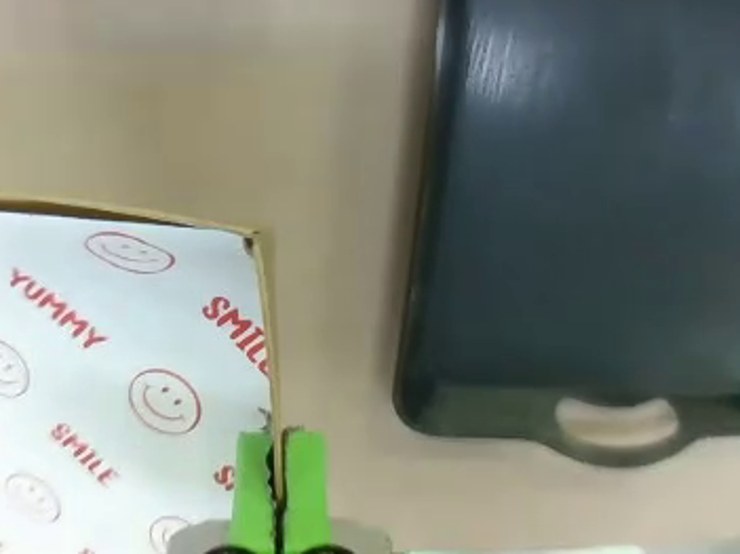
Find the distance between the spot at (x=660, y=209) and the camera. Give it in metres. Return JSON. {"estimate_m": 0.405}
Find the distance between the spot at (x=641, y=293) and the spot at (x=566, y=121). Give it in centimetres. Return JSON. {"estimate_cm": 11.3}
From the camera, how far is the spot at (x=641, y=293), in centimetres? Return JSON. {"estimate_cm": 42.3}
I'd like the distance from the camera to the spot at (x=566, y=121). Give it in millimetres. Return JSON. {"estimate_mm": 381}
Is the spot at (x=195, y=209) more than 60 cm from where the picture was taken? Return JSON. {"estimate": false}
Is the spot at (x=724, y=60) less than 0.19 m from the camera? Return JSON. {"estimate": false}
